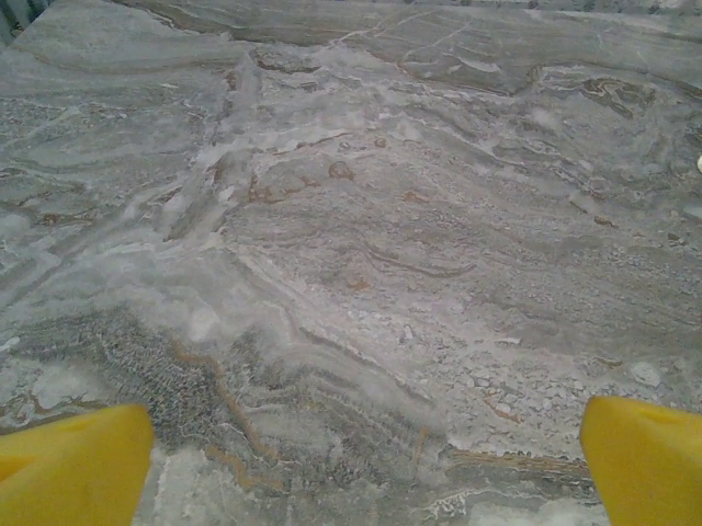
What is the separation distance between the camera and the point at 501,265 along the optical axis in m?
0.199

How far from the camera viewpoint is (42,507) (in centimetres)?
6.4

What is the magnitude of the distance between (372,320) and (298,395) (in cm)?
4.2

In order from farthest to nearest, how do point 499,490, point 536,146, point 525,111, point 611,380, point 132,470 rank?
point 525,111
point 536,146
point 611,380
point 499,490
point 132,470

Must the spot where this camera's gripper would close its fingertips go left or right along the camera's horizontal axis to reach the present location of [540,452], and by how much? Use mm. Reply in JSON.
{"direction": "right", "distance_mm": 63}

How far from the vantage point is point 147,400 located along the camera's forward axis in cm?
15.4

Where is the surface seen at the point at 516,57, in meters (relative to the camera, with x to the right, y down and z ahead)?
(0.120, -0.155, 0.320)

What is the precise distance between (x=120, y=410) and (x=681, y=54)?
437mm

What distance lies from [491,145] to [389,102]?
7.1cm

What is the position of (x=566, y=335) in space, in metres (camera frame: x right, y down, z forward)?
(0.087, 0.030, 0.178)

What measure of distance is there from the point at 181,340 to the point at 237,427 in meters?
0.043

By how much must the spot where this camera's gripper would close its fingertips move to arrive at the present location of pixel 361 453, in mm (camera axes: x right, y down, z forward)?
(0, 30, 54)

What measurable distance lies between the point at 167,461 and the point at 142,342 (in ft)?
0.159

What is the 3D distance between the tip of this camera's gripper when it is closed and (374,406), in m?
0.066

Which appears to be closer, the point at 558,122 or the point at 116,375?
the point at 116,375

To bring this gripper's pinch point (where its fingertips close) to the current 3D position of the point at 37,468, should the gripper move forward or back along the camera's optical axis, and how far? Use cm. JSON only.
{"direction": "back", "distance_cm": 2.8}

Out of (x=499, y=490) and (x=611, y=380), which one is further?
(x=611, y=380)

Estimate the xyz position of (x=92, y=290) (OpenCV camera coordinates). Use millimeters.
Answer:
(-112, 12, 181)

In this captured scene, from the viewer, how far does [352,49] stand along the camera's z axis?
1.042 ft

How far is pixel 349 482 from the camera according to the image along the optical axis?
0.462 feet

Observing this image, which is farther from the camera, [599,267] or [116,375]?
[599,267]

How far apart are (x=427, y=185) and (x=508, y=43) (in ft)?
0.613

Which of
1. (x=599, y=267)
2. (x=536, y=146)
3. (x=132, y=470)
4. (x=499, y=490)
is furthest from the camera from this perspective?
(x=536, y=146)

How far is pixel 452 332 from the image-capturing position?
0.579ft

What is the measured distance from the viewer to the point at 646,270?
20.0 cm

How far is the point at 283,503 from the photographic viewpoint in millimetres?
136

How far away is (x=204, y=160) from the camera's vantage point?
235mm
